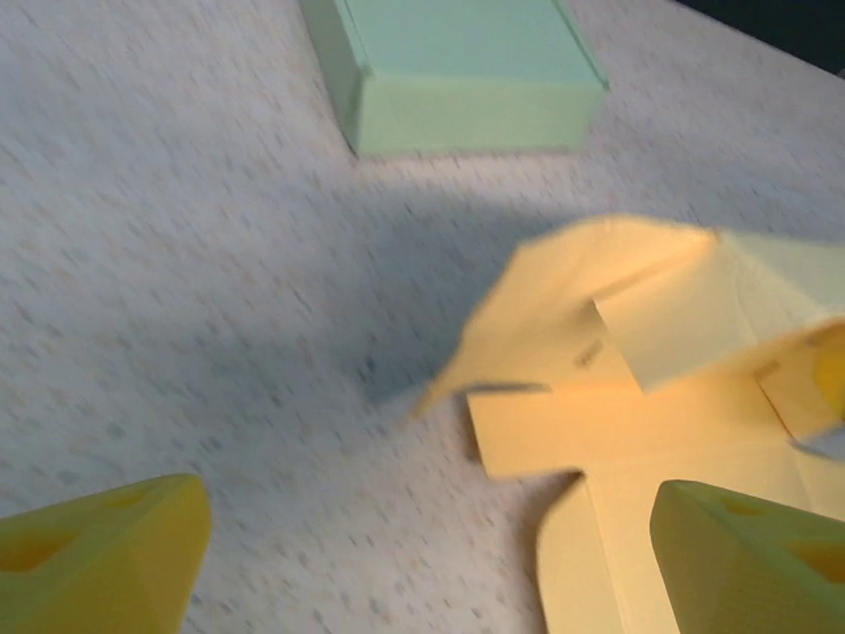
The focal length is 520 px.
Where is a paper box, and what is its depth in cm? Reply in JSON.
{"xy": [674, 350], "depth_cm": 15.7}
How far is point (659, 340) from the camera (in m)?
0.16
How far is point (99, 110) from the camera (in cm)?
22.3
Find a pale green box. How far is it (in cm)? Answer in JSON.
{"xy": [427, 75], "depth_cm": 24.3}
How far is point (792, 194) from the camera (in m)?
0.40
